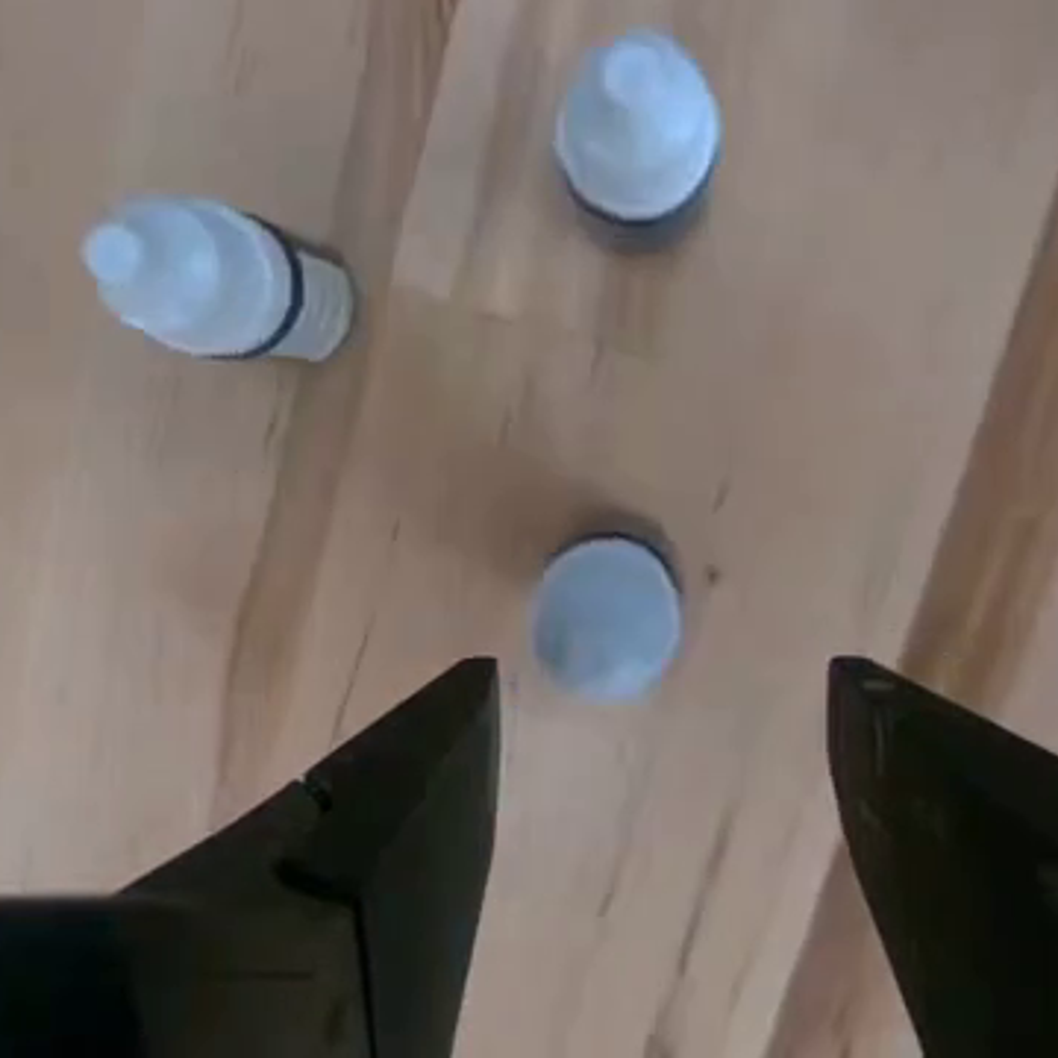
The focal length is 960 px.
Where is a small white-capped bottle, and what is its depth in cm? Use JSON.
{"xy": [603, 615], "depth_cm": 10.8}
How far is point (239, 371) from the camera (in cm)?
14.2
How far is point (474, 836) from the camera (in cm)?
9.1
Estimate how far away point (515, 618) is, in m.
0.144
